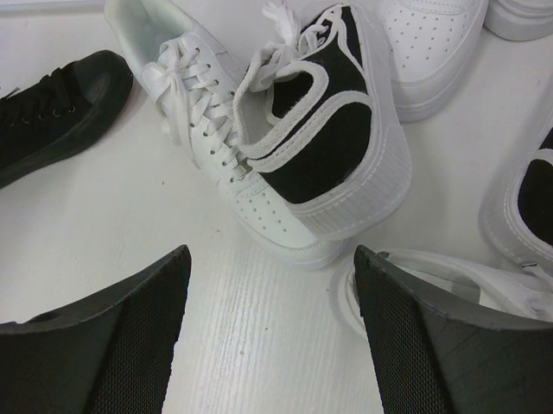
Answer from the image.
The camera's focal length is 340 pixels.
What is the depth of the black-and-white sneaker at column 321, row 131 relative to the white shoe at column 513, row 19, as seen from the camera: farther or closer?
closer
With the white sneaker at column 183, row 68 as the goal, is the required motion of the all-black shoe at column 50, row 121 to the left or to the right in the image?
right
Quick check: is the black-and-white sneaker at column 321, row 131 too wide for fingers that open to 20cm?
no
